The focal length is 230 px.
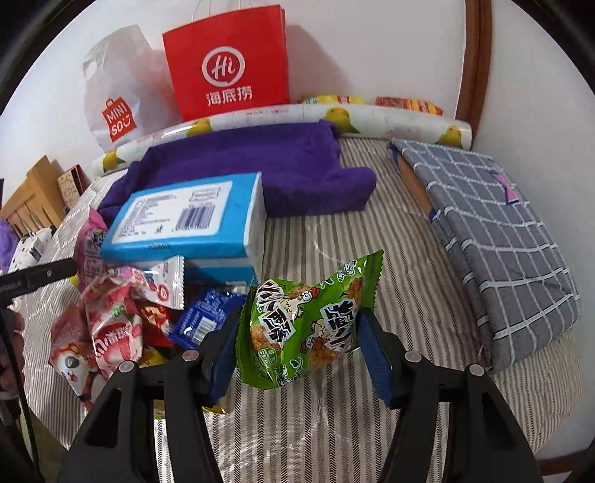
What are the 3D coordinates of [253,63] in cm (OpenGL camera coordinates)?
(-8.8, 33.9, -29.9)

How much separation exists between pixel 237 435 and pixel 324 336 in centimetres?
10.3

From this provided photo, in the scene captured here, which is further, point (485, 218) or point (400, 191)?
point (400, 191)

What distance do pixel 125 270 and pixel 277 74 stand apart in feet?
1.289

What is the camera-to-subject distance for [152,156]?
33.2 centimetres

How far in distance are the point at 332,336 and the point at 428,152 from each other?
0.312 meters

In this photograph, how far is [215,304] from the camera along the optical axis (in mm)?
157

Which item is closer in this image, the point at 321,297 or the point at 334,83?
the point at 321,297

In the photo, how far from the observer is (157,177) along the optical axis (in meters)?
0.323

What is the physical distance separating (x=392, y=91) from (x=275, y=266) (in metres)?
0.532

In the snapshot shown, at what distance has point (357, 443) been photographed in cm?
10.9

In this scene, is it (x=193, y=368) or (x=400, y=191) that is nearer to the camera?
(x=193, y=368)

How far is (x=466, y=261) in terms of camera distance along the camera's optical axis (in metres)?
0.171

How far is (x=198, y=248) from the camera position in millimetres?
150

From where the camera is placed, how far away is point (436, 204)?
0.730ft

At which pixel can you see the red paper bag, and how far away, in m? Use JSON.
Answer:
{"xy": [226, 63], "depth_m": 0.291}

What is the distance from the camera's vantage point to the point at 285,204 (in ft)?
0.752

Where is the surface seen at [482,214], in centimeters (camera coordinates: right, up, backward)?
(21.3, 4.5, -20.7)
